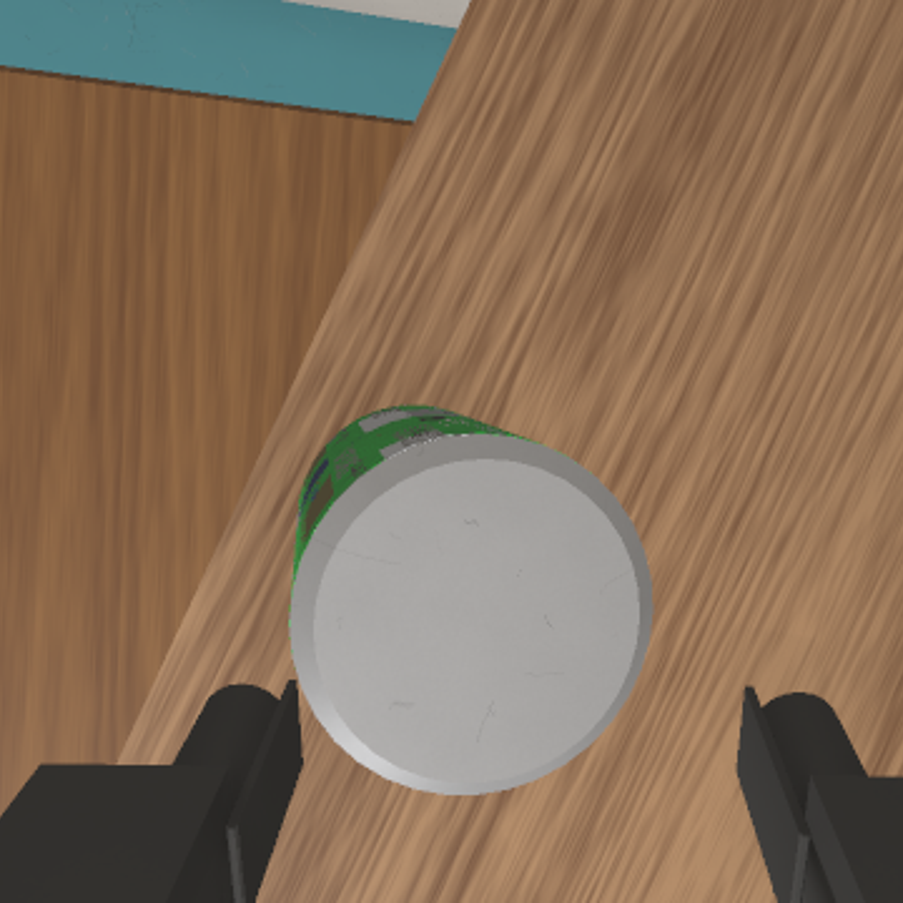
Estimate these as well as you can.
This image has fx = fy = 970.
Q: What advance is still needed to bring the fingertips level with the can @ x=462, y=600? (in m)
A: about 0.028 metres
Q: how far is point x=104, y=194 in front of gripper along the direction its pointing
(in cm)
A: about 14.7 centimetres
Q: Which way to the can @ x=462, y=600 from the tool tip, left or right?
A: left
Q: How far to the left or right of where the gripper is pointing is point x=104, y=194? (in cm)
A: 11.4 centimetres left
